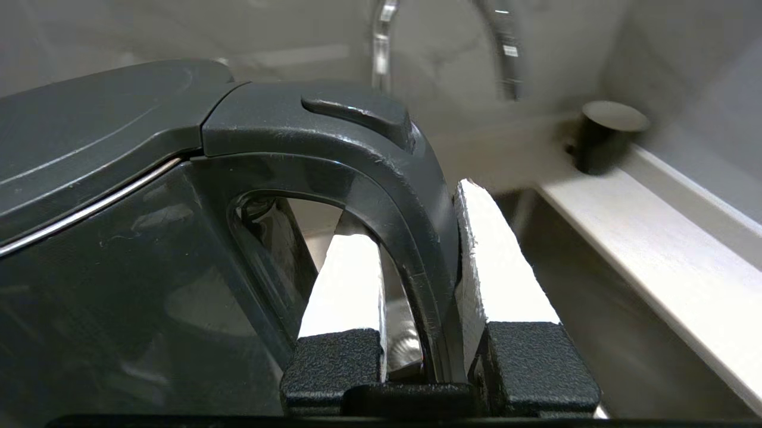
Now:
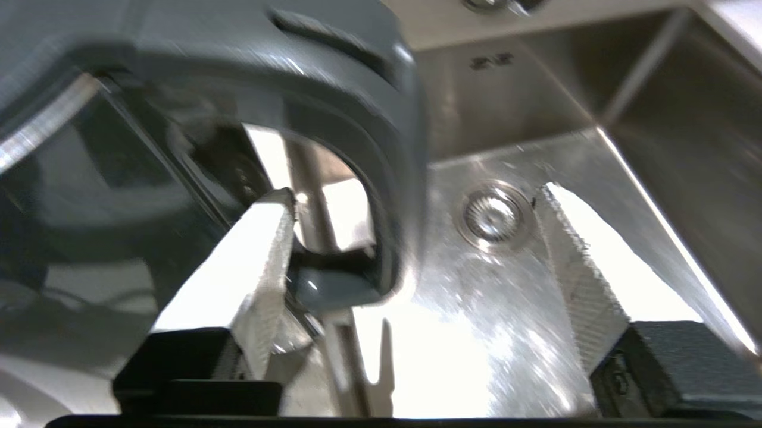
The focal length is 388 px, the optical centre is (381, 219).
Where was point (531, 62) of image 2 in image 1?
hidden
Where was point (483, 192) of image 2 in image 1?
[401, 335]
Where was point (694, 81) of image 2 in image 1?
[546, 238]
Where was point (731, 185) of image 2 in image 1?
[587, 318]
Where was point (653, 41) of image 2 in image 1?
[514, 209]
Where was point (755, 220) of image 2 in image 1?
[608, 346]
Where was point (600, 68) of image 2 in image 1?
hidden
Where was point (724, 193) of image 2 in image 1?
[585, 324]
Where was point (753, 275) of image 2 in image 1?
[621, 394]
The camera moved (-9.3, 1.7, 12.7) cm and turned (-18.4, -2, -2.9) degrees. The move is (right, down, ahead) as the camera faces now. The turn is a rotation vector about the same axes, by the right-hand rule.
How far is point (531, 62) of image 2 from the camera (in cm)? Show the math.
Same point in image 1: hidden, so can't triangulate
Depth ≈ 46.9 cm
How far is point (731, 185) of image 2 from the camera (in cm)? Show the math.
Same point in image 1: (587, 318)
Lens distortion: small
Without the rotation = (587, 318) rotated by (18.4, 2, 2.9) degrees = (595, 202)
Parallax in x = 595 - 731 = -136 px
Pixels from centre = 595 - 381 = 214 px
Depth = (focal length · move right - pixels from centre · move ahead) / parallax = (388 · (-9.3) - 214 · 12.7) / (-136) = (-3608.4 - 2717.8) / (-136) = -6326.2 / (-136) = 46.5 cm
